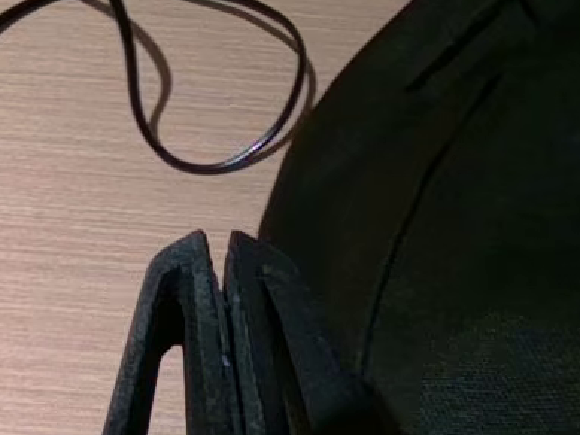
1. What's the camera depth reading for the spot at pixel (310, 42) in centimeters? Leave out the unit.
42.4
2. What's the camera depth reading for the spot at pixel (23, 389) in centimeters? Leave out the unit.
32.0
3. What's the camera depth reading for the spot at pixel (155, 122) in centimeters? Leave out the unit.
39.1
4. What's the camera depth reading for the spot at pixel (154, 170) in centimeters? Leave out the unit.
37.8
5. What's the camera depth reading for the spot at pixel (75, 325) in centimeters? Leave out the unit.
33.6
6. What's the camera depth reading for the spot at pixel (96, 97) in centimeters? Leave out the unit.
39.4
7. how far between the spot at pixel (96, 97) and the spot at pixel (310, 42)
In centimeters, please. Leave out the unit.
9.5
